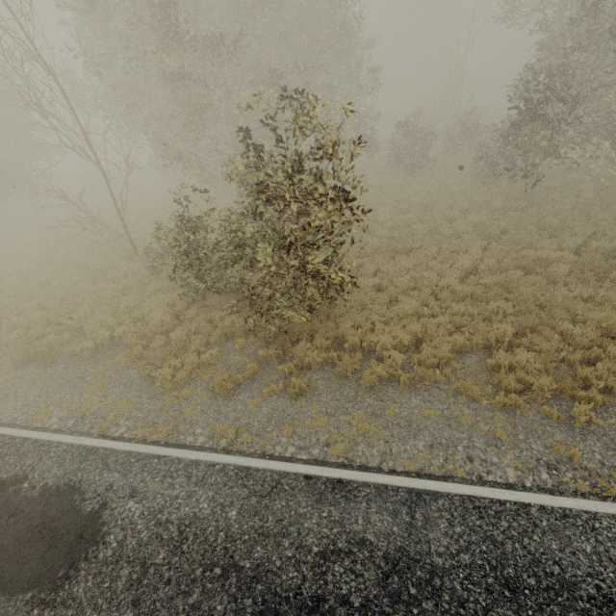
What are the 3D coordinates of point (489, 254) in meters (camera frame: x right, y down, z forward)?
(6.35, -1.87, 10.78)

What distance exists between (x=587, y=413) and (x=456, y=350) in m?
2.75

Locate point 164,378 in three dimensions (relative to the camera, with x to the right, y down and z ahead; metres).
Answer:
(-3.67, 1.81, 7.86)

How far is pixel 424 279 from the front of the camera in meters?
10.6

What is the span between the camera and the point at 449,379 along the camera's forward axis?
7219 mm

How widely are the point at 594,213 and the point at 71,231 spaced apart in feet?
91.9

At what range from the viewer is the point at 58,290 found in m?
12.9

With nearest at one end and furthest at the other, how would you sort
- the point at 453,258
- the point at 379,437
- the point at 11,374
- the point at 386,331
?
the point at 379,437
the point at 386,331
the point at 11,374
the point at 453,258

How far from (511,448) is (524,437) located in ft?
1.47

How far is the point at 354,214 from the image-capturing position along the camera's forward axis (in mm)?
5230

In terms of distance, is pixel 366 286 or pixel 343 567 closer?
pixel 343 567

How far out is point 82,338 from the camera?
34.0 ft

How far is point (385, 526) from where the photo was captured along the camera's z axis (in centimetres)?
479

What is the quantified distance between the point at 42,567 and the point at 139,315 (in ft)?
23.1

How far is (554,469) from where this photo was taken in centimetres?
536

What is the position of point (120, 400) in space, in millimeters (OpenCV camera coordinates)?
(-4599, 2282, 7566)

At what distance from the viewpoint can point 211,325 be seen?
10.1 meters

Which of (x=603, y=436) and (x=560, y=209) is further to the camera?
(x=560, y=209)

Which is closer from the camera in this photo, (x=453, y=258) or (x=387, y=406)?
(x=387, y=406)

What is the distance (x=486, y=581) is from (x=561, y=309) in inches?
286

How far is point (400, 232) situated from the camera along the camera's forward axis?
13398mm

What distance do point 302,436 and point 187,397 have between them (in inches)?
125

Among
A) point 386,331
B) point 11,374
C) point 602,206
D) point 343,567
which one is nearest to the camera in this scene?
point 343,567
